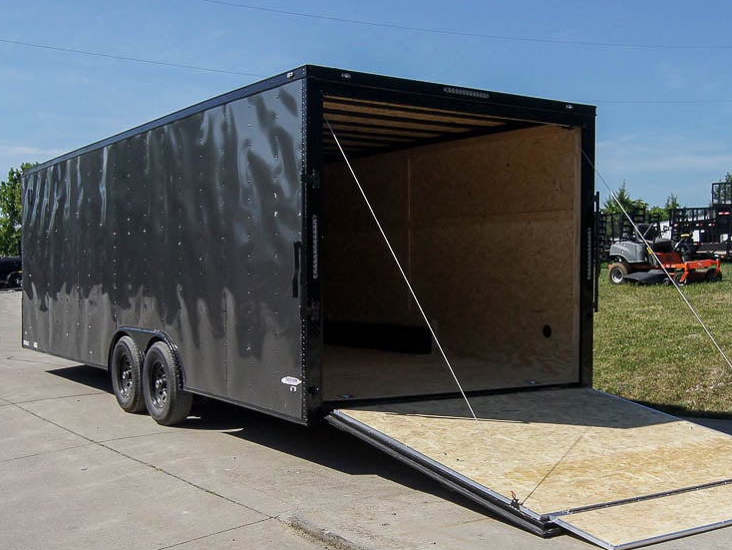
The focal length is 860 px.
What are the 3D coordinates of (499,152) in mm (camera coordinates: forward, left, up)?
(9594, -1507, 1389)

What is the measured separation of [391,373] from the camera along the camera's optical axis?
9398 mm

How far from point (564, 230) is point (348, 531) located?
443 centimetres

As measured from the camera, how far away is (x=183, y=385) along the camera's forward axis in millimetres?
8809

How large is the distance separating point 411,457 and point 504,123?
14.6 ft

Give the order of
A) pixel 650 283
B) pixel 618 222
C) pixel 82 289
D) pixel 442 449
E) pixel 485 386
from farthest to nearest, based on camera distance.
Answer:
pixel 618 222 → pixel 650 283 → pixel 82 289 → pixel 485 386 → pixel 442 449

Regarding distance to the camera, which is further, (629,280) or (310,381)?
(629,280)

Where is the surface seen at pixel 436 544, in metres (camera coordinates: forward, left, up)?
(5.33, -0.44, -1.67)

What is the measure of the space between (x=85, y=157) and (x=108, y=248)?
1.36 metres

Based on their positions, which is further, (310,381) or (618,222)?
(618,222)

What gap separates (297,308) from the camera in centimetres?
684

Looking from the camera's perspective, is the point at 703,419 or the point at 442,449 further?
the point at 703,419

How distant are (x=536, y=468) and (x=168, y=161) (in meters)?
4.94

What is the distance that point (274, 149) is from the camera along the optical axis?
713 centimetres

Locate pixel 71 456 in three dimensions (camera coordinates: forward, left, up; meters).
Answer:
(8.19, 2.75, -1.69)

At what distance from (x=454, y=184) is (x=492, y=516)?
208 inches

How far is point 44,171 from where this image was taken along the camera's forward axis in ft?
40.4

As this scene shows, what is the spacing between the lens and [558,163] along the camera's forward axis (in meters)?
8.84

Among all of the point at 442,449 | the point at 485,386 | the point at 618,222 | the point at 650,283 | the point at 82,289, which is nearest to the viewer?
the point at 442,449

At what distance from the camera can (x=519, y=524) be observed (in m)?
5.37

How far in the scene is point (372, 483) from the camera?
22.9 feet

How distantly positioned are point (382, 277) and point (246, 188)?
4.92m

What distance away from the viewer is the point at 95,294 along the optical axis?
35.1 ft
